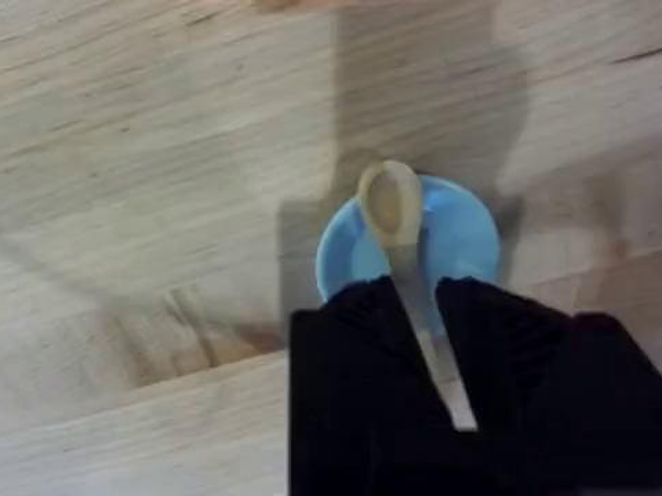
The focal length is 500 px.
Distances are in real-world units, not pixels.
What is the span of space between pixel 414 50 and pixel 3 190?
0.561 ft

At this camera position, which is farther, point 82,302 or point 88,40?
point 82,302

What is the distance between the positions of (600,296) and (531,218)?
59 mm

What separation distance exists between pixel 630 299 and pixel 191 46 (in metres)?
0.23

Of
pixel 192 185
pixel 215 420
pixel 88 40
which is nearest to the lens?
pixel 88 40

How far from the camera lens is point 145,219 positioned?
0.678ft

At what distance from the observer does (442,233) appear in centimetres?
21.8

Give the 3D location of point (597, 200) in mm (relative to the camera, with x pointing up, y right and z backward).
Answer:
(21, 117, -228)

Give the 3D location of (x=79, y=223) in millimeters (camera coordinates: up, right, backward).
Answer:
(10, -105, -203)

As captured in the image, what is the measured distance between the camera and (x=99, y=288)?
216 mm

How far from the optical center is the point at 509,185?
220mm

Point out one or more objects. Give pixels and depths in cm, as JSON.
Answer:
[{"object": "light-blue plate", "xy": [472, 240], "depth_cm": 21.9}, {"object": "spoon", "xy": [392, 207], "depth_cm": 19.9}]

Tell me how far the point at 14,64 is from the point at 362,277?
0.16 m

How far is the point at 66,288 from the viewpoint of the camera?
0.21 metres

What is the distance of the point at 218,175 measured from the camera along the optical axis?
0.20m

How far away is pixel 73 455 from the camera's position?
0.25 meters

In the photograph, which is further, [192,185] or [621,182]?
[621,182]

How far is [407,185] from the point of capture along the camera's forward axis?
194 millimetres
